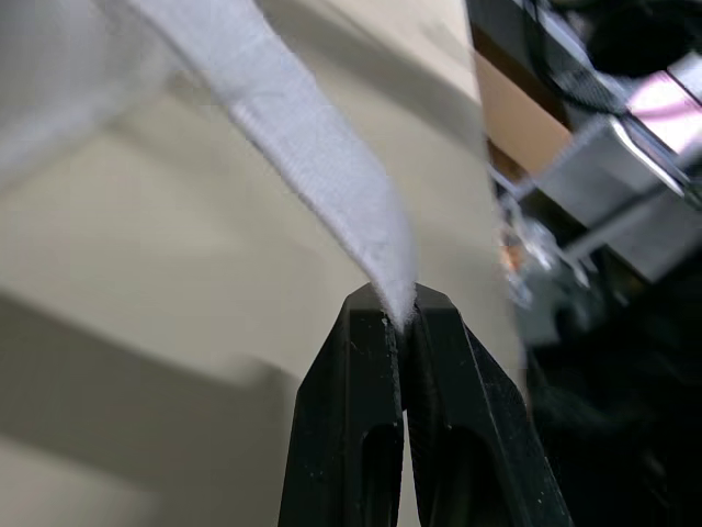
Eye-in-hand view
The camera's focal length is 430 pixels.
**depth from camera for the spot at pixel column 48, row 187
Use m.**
0.100

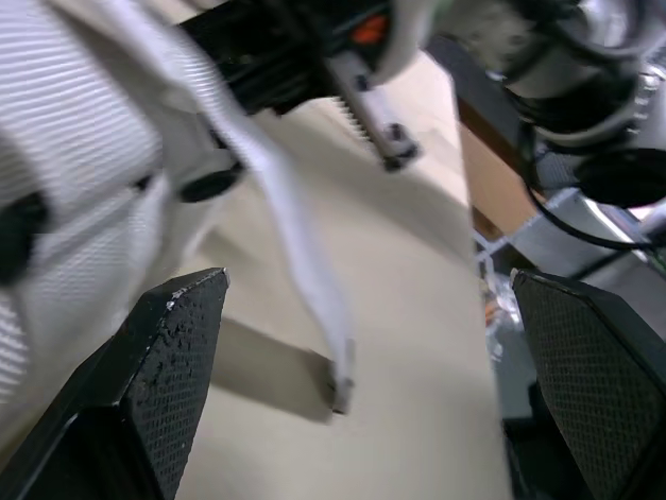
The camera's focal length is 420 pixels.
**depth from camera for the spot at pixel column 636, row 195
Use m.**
0.261

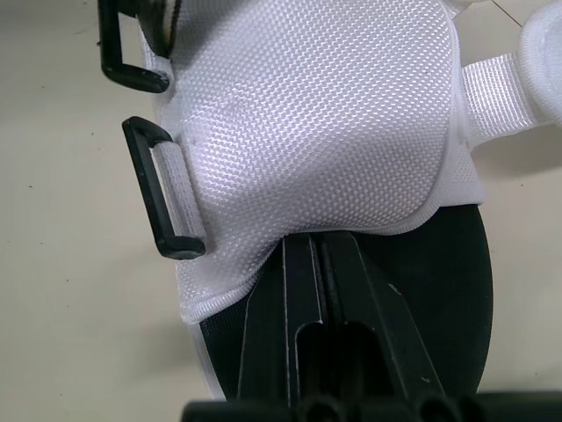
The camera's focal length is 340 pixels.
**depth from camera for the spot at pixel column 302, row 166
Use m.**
0.079

